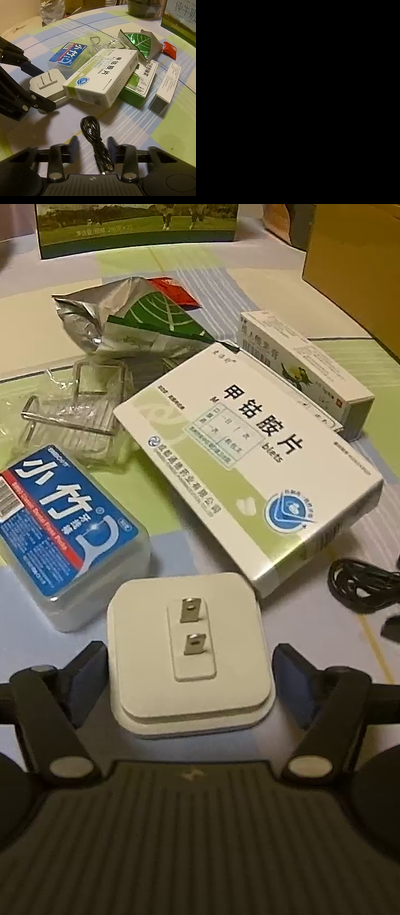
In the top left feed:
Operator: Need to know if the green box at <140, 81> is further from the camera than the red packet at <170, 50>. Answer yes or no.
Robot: no
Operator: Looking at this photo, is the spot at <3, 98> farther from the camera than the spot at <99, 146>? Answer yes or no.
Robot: no
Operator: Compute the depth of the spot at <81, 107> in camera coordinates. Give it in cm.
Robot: about 19.1 cm
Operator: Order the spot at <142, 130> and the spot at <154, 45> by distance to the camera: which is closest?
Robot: the spot at <142, 130>
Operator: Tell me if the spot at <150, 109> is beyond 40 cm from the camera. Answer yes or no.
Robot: no
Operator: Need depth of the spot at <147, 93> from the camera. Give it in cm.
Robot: about 21.7 cm
